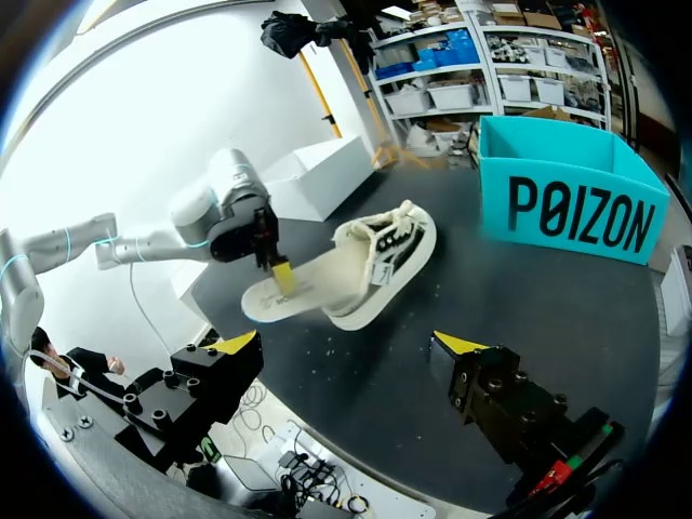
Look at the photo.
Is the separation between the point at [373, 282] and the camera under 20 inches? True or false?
True.
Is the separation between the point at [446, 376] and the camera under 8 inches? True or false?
True.
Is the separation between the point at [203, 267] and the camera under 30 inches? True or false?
False.
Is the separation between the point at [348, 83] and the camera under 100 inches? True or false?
True.
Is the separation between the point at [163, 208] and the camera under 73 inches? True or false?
True.
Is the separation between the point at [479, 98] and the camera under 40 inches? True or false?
False.
